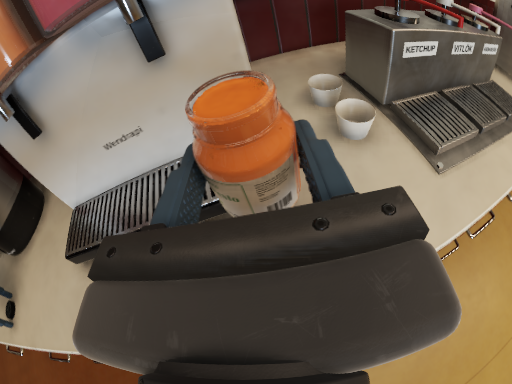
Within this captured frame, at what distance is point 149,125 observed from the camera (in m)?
0.28

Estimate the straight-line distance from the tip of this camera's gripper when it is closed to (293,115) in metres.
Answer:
0.28

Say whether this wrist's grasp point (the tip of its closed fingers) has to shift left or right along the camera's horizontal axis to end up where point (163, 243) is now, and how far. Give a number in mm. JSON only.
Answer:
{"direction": "left", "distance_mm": 25}

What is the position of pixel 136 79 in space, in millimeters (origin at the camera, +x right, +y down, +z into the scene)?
(-142, -134, 224)

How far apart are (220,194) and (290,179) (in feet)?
0.13

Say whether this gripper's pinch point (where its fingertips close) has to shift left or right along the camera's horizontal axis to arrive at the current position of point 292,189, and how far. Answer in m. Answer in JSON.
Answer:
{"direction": "right", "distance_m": 0.027}

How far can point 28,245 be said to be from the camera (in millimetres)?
378

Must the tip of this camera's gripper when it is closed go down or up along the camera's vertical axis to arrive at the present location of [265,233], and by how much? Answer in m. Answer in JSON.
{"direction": "down", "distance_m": 0.044}

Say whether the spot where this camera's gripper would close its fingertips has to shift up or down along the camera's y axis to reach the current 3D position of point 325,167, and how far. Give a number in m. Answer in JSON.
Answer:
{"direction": "down", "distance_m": 0.021}

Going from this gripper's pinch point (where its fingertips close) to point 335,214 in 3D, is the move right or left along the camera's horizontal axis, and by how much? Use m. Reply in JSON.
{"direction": "right", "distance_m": 0.027}

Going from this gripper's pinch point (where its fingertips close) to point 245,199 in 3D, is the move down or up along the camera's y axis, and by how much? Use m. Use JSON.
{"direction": "down", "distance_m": 0.036}

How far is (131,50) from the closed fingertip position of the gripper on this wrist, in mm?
189

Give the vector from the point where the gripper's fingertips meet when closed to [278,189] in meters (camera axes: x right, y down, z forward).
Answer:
(0.017, 0.031, -0.024)

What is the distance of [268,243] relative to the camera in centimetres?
5.9

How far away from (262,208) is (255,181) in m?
0.03

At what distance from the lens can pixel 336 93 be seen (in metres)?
0.37

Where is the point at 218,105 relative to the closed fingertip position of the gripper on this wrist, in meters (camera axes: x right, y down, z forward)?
(-0.013, -0.010, -0.045)

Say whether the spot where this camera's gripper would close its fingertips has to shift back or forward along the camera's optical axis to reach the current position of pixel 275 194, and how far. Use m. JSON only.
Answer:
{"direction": "back", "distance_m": 0.022}

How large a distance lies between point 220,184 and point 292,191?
4.6 centimetres

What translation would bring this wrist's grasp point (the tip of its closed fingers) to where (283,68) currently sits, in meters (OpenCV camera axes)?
(0.074, -0.279, 0.368)
